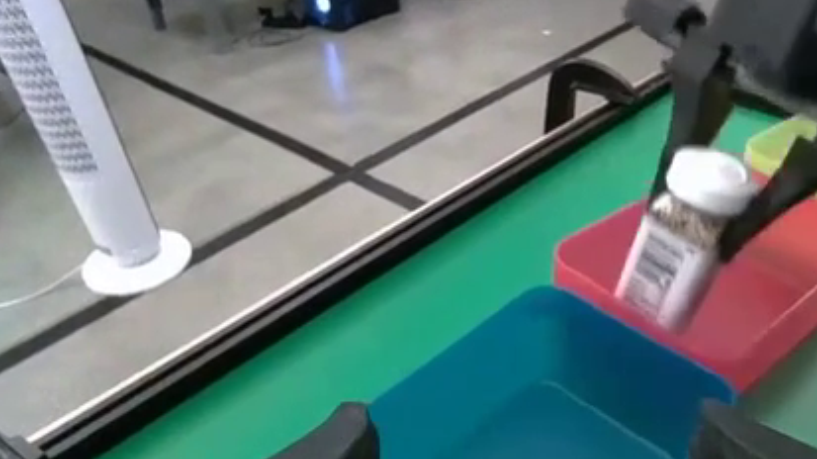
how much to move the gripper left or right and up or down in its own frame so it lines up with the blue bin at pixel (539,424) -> right: 1.2 inches, down: 5.4 inches
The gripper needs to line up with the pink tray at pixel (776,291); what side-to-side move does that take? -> right: 8.7 inches
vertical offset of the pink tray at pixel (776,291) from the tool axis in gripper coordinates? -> down: 3.4 inches
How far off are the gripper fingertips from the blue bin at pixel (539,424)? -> around 11.4 inches
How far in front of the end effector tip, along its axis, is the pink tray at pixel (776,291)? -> around 14.8 inches
